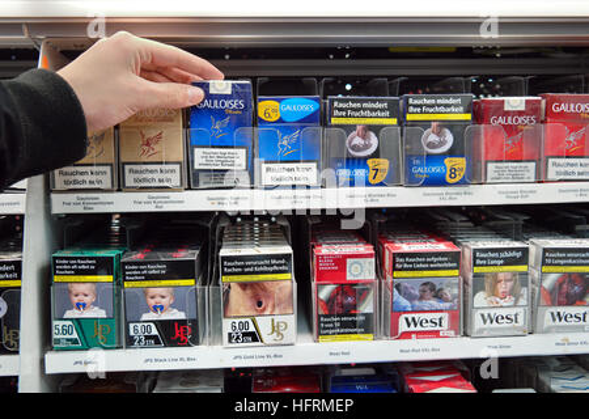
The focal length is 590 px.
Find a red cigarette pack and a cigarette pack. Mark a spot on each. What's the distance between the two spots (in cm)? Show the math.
Red cigarette pack: at (423, 290), depth ~ 51.4 cm
Cigarette pack: at (257, 293), depth ~ 50.2 cm
Offset in the image plane ~ 14.5 cm
Depth offset = 51.4 - 50.2 = 1.2 cm
Total distance = sqrt(offset in the image plane**2 + depth offset**2) = sqrt(14.5**2 + 1.2**2) = 14.5 cm
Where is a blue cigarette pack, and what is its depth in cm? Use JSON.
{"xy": [221, 135], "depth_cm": 50.0}
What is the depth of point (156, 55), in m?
0.48
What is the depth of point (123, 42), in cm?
45.3
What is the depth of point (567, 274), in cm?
52.1
